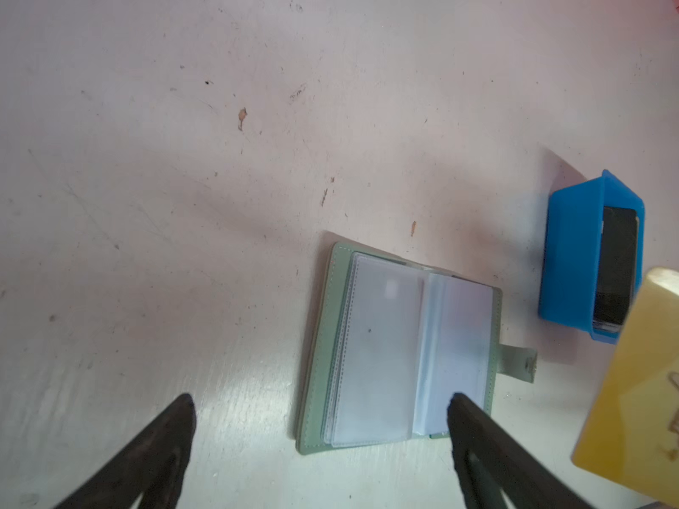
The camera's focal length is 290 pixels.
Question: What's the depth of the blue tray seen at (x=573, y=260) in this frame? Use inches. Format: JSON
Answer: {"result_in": 10}

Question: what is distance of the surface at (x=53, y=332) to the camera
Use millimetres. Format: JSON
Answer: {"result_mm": 101}

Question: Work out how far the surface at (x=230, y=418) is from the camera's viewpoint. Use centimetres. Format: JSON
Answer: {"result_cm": 13}

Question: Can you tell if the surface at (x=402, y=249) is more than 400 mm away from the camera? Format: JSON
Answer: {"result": false}

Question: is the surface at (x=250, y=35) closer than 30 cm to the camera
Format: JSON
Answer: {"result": true}

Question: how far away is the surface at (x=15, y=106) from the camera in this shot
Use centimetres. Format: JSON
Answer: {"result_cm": 10}

